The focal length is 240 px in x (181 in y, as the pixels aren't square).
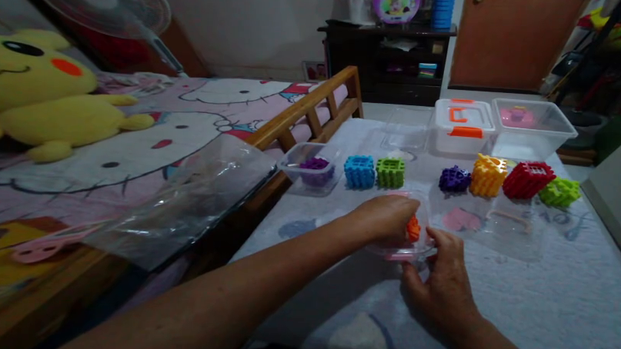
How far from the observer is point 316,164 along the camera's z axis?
515 millimetres

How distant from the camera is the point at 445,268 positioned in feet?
0.91

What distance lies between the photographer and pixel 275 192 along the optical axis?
2.316 feet

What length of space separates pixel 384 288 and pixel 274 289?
0.18 m

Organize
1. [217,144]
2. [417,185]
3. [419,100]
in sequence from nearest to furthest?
1. [417,185]
2. [217,144]
3. [419,100]

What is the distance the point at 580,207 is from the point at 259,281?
21.59 inches

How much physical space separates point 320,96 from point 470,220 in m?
0.66

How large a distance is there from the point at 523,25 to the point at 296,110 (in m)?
2.20

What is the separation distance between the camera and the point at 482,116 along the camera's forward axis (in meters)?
0.47

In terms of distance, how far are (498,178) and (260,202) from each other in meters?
0.56

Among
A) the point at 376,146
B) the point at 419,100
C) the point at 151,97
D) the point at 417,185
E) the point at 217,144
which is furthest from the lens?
the point at 419,100

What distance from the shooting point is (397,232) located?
10.99 inches

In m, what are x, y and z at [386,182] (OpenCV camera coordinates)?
(0.150, 0.024, 0.481)

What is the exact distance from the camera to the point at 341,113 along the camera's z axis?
39.08 inches

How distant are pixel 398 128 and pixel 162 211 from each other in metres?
0.54

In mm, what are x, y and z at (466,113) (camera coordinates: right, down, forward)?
(373, -200, 497)

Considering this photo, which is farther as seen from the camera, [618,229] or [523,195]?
[618,229]

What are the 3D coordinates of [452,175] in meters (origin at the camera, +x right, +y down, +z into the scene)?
(0.267, 0.008, 0.414)

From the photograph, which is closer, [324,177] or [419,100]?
[324,177]

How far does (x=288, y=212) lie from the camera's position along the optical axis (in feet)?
1.69

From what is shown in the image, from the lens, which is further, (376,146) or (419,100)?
(419,100)

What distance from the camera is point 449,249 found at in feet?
0.93

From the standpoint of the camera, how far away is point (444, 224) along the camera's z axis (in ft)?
1.29
